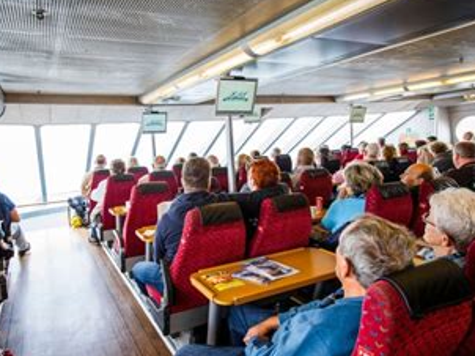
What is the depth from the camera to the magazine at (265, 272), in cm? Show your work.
Opposite edges: (232, 274), (297, 270)
Physical size across the view ≈ 38.5 cm
Size in pixels = sqrt((297 - 232)^2 + (274 - 270)^2) = 65 px
Focal length ≈ 360 px
Distance from the camera = focal length * physical size / size in pixels = 360 * 38.5 / 65 = 213.2 cm
